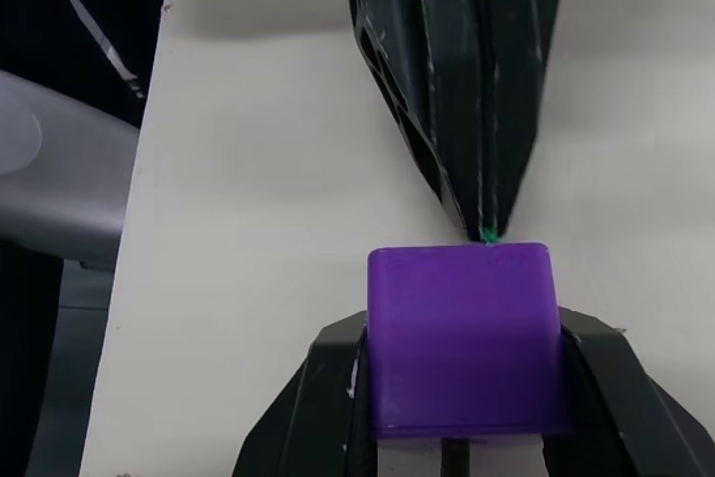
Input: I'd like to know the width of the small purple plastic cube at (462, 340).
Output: 3 cm
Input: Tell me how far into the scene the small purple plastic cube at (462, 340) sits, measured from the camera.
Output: 8 cm
